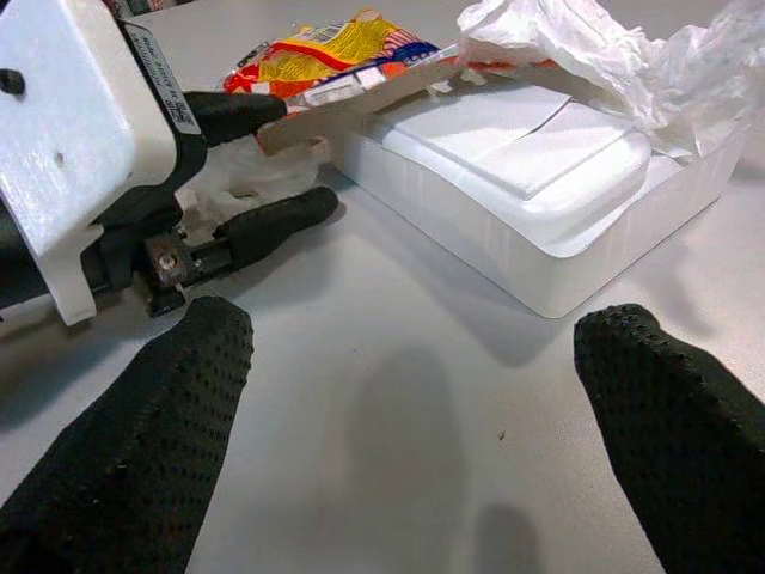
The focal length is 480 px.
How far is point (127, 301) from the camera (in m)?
0.195
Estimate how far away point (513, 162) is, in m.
0.166
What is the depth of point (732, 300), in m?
0.146
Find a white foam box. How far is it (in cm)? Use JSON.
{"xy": [548, 196], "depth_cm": 15.3}
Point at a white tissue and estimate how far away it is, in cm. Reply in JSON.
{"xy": [691, 89], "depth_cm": 15.8}
